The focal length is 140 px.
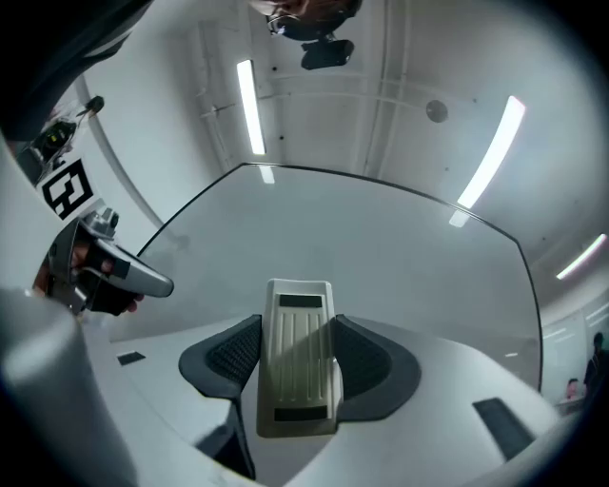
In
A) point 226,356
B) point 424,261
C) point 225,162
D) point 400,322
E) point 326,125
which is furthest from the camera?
point 225,162

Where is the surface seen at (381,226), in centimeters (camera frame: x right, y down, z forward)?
(16.6, -3.5, 28.9)

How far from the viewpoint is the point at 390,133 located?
1315 mm

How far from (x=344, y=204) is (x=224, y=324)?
0.352 meters

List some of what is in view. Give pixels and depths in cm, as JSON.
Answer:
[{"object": "whiteboard", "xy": [381, 258], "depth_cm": 24.2}, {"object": "pale ribbed eraser", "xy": [300, 355], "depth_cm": 7.9}]

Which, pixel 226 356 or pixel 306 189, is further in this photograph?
pixel 306 189

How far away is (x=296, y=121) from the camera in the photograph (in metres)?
1.675

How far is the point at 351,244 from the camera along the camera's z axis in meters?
0.265

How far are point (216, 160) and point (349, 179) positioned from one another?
3062mm

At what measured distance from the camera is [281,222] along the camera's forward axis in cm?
31.7

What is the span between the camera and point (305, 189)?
393mm

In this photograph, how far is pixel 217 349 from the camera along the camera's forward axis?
0.061 meters

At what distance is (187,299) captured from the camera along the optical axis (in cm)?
21.5

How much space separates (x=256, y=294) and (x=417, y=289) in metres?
0.267

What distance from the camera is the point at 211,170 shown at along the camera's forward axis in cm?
237.2

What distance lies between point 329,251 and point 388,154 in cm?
199.2

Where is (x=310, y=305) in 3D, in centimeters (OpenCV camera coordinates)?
(0.5, 4.4, 9.6)

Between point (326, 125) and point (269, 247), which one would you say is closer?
point (269, 247)
